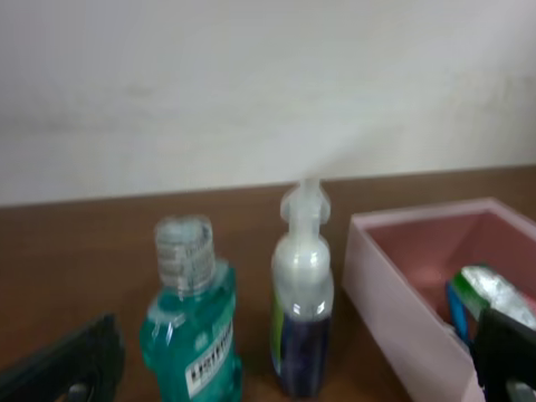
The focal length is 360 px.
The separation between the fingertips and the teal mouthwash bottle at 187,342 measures 13.1 cm.
